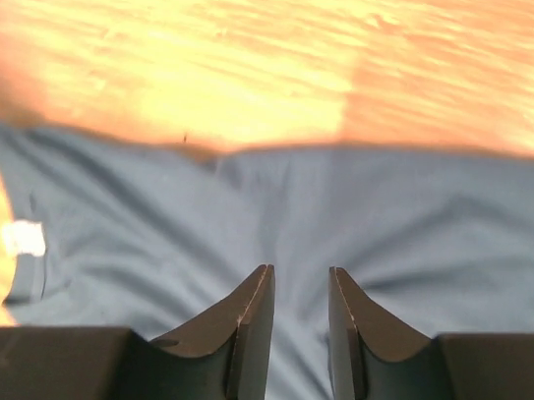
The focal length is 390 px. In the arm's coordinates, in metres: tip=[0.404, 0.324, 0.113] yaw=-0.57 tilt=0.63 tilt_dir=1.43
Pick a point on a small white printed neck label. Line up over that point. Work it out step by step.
Small white printed neck label: pixel (24, 236)
Where the gripper would land: (347, 212)
Error right in the image ≈ -0.272 m
Error up in the image ≈ -0.043 m
Image right, in the arm's axes = (cos(yaw), sin(yaw)) = (cos(-0.57), sin(-0.57)) = (0.842, -0.540)
Image up, in the arm's axes = (-sin(yaw), cos(yaw)) = (0.540, 0.842)
Move = error right · image right + error up · image up = -0.272 · (0.842, -0.540) + (-0.043) · (0.540, 0.842) = (-0.252, 0.111) m
Goal = tip + move = (0.404, 0.324) + (-0.252, 0.111) = (0.152, 0.435) m
Distance to move = √((-0.252)² + 0.111²) = 0.275 m
Lined up to begin with (within 0.02 m)? 0.275 ≥ 0.02, so no
